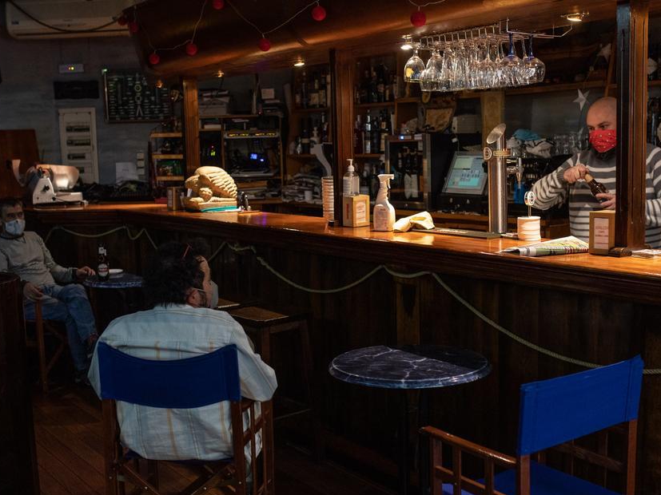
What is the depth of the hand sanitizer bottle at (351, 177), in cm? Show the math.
Endpoints: (351, 158), (351, 196)
Real span ≈ 20.3 cm
Apparent span = 196 − 158 = 38 px
Focal length ≈ 890 px
Depth = focal length × real span ÷ apparent span = 890 × 20.3 ÷ 38 = 475.4 cm
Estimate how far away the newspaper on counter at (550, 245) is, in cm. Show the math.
Endpoints: (502, 251), (588, 244)
Real span ≈ 33.8 cm
Apparent span = √((588 − 502)² + (251 − 244)²) = 86 px
Depth = focal length × real span ÷ apparent span = 890 × 33.8 ÷ 86 = 349.8 cm
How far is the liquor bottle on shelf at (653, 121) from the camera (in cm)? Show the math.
Endpoints: (653, 97), (653, 145)
Real span ≈ 32.7 cm
Apparent span = 145 − 97 = 48 px
Depth = focal length × real span ÷ apparent span = 890 × 32.7 ÷ 48 = 606.3 cm
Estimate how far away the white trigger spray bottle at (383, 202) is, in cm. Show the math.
Endpoints: (384, 173), (384, 231)
Real span ≈ 29.3 cm
Apparent span = 231 − 173 = 58 px
Depth = focal length × real span ÷ apparent span = 890 × 29.3 ÷ 58 = 449.6 cm
